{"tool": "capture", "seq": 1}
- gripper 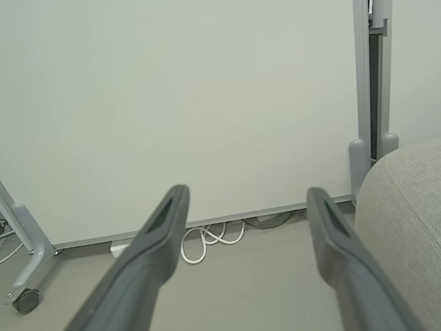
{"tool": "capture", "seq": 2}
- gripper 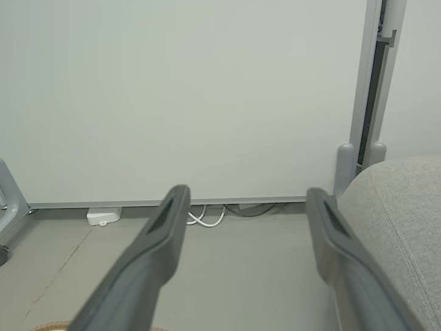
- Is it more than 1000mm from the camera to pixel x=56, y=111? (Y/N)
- N
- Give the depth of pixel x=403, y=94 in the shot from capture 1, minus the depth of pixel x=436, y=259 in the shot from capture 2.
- 383mm
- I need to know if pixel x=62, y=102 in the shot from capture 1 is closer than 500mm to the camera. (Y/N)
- N
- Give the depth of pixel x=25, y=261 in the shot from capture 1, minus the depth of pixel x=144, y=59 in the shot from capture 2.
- 377mm
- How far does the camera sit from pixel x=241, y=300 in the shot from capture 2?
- 642mm
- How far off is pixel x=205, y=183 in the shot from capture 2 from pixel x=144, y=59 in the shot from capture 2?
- 346mm
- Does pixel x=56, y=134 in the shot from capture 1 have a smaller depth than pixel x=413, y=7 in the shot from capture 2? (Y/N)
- N
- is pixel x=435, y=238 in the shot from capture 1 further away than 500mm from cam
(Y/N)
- N
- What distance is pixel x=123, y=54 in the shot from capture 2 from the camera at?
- 686mm
